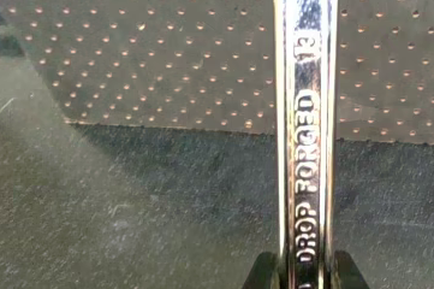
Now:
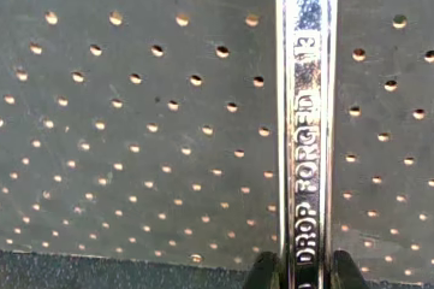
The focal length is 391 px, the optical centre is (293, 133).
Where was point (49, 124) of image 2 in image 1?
[170, 27]
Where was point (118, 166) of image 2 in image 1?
[206, 55]
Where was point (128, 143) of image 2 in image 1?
[214, 39]
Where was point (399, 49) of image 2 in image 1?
out of view
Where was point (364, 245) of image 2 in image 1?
[354, 110]
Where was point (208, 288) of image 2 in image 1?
[256, 144]
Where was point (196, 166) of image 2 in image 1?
[253, 53]
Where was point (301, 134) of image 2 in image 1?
moved
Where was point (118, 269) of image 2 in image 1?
[197, 134]
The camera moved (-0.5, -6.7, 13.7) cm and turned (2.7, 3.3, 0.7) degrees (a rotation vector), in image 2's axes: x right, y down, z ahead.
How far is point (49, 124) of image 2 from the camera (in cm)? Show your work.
Same point in image 1: (170, 27)
Lens distortion: small
With the camera's turn undone = (170, 27) rotated by (-2.7, -3.3, -0.7) degrees = (145, 46)
Parallax in x = 145 - 49 = 96 px
Pixels from centre = 145 - 293 = -148 px
Depth = (focal length * move right - pixels from centre * move ahead) / parallax = (391 * (-0.5) - (-148) * 13.7) / 96 = (-195.5 - (-2027.6)) / 96 = 1832.1 / 96 = 19.1 cm
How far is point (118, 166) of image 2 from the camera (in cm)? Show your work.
Same point in image 1: (206, 55)
Lens distortion: small
With the camera's turn undone = (206, 55) rotated by (-2.7, -3.3, -0.7) degrees = (182, 74)
Parallax in y = 74 - 166 = -92 px
Pixels from centre = 74 - 133 = -59 px
Depth = (focal length * move down - pixels from centre * move ahead) / parallax = (391 * (-6.7) - (-59) * 13.7) / (-92) = (-2619.7 - (-808.3)) / (-92) = -1811.4 / (-92) = 19.7 cm
